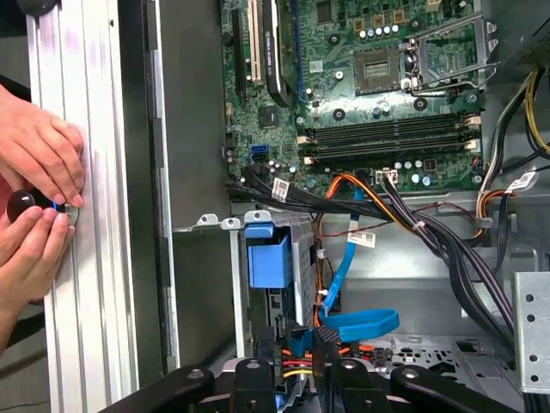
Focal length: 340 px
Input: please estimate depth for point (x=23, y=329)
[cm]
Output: 80.2
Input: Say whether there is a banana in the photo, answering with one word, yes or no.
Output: No
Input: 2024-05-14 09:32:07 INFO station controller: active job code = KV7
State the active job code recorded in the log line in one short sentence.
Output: The active job code is KV7.
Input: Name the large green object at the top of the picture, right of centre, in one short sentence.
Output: It is a computer motherboard.
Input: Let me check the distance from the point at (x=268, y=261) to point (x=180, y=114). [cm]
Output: 12.7
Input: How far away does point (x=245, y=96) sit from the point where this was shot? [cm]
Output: 35.9
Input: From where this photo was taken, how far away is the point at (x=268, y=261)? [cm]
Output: 21.1
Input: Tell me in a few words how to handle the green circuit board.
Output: Hold by edges, avoid static.
